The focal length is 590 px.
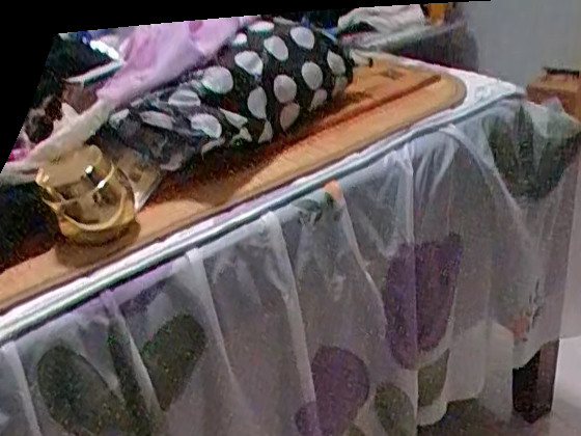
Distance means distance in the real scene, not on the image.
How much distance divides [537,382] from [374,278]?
1.102ft

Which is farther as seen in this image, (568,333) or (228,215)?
(568,333)

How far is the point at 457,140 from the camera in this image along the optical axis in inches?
24.20

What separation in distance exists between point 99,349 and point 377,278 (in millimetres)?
269

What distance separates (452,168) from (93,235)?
36.0cm

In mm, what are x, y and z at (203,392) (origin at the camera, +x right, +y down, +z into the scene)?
(-75, 151, 510)

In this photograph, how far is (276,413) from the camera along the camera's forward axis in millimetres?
560

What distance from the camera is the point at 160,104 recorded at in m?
0.550

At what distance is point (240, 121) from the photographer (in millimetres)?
558

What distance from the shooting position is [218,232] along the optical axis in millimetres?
510

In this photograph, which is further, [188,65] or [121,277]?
[188,65]

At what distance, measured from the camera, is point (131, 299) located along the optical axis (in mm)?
474

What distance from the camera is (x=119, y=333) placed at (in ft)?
1.540

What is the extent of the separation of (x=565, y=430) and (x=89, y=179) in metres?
0.750

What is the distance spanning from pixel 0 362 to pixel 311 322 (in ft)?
0.951

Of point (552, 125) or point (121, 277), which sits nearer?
point (121, 277)

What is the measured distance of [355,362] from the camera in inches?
24.53

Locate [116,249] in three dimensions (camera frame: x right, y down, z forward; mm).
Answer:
(-146, 27, 495)

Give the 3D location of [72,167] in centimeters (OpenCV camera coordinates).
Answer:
(-18.6, -4.3, 50.2)

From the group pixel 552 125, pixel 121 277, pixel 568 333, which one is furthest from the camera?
pixel 568 333

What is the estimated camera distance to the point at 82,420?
46.7 cm

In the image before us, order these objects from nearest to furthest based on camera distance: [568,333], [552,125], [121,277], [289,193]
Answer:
[121,277] → [289,193] → [552,125] → [568,333]

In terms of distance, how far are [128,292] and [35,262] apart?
0.083m
